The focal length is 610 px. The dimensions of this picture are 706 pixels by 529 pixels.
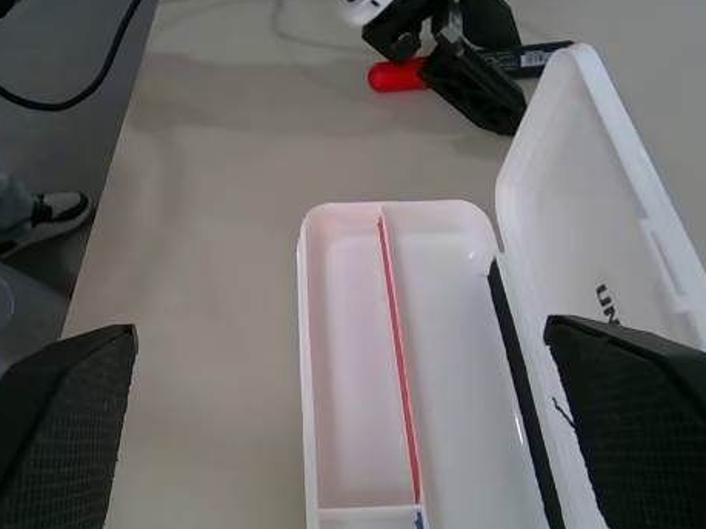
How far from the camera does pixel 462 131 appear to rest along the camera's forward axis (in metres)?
0.341

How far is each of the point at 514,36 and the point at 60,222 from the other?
3.036ft

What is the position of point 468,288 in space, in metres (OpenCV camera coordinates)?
(0.050, 0.011, 0.276)

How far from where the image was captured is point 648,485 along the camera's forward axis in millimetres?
78

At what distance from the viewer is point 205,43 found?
0.375 metres

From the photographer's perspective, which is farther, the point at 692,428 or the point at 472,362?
the point at 472,362

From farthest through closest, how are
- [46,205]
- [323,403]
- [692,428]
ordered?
[46,205] > [323,403] > [692,428]

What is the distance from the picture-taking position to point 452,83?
1.069ft

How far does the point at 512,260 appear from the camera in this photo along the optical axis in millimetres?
274

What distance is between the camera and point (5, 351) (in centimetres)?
38.1

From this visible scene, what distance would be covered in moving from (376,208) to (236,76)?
134 mm

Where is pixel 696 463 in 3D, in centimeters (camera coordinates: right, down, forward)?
(3.7, 2.2, 7.0)

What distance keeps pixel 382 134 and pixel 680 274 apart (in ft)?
0.665

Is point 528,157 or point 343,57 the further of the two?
point 343,57

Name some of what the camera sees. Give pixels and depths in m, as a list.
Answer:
- shoe (46, 206): 1.033 m

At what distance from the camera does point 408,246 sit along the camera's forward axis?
0.288m

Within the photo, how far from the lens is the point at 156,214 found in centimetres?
29.9

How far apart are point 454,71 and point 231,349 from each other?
182mm
